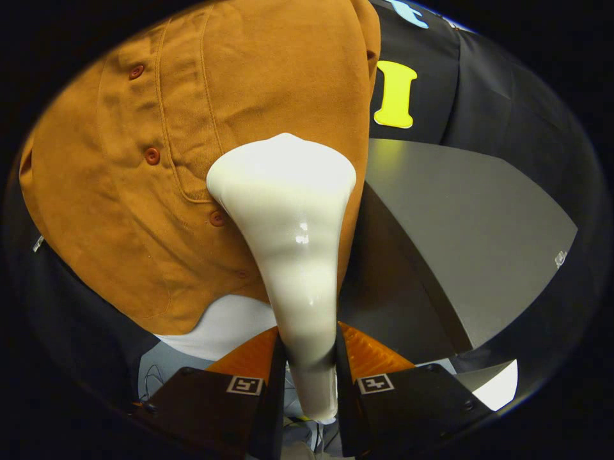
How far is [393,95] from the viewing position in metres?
0.522

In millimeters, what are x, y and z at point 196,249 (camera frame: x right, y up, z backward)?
(-103, -20, -175)

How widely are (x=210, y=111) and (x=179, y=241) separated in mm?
130

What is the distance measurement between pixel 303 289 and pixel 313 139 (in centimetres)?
12.2

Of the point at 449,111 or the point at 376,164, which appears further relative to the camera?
the point at 449,111

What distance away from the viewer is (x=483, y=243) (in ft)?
0.392

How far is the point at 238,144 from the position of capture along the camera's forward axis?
0.138 m

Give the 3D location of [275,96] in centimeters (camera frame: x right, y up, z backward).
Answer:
(-2.3, 11.1, -12.1)

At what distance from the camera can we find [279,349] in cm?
10.2

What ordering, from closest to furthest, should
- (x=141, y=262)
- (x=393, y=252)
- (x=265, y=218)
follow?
(x=265, y=218) → (x=393, y=252) → (x=141, y=262)

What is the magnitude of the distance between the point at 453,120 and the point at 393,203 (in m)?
0.922

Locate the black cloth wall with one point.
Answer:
(472, 96)

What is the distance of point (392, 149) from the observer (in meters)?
0.246

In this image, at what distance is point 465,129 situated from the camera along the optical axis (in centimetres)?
60.4

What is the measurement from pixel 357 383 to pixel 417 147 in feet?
1.110

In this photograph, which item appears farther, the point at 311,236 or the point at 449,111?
the point at 449,111

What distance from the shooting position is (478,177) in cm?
21.2

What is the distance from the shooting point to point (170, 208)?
0.149 meters
